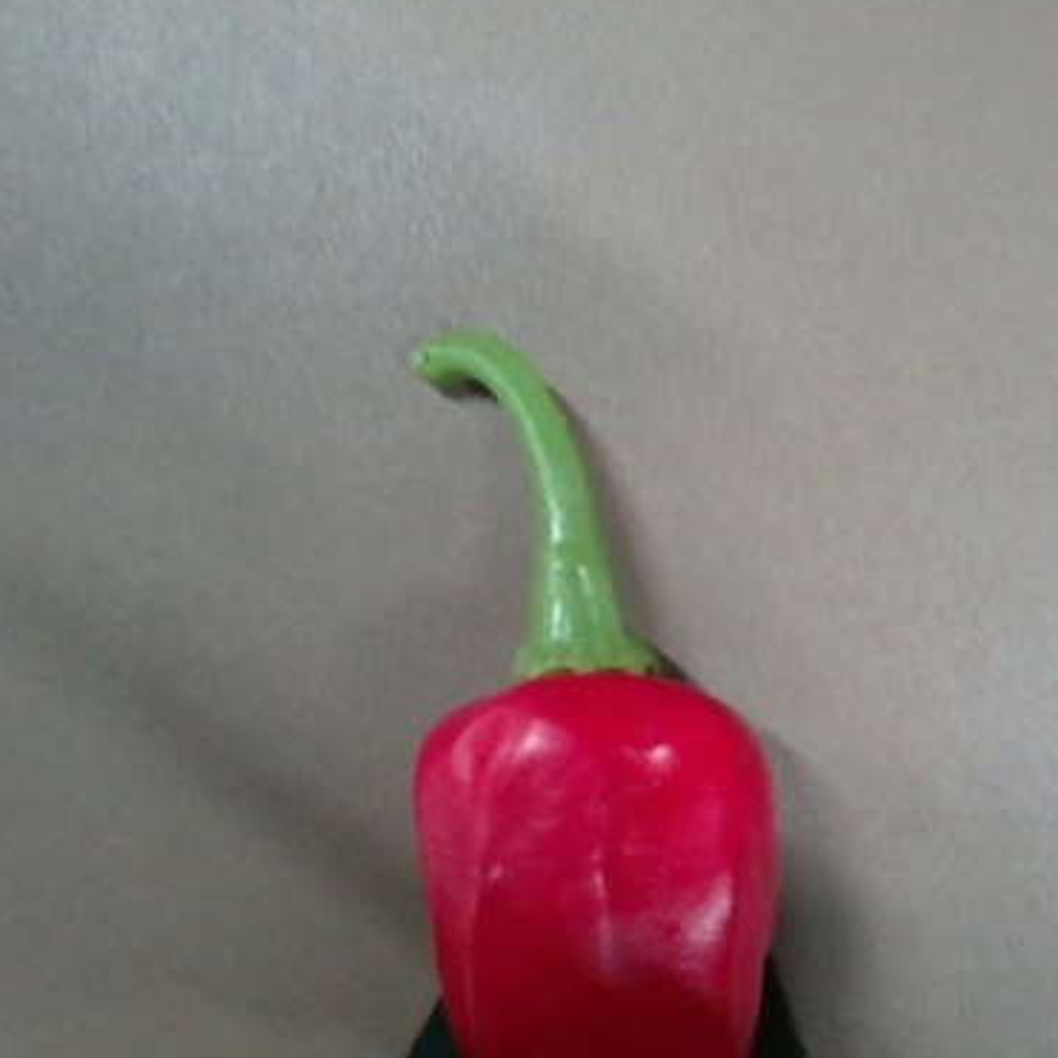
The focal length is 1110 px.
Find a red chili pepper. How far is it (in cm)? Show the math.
Pixel: (596, 813)
Edge pixels: (418, 823), (773, 820)
Size in the image = sqrt((773 - 418)^2 + (823 - 820)^2) = 355 px
Physical size: about 3.9 cm
Depth = focal length * physical size / size in the image = 1110 * 3.9 / 355 = 12.2 cm
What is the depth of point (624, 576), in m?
0.148
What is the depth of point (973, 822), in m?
0.148
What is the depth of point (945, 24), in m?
0.141
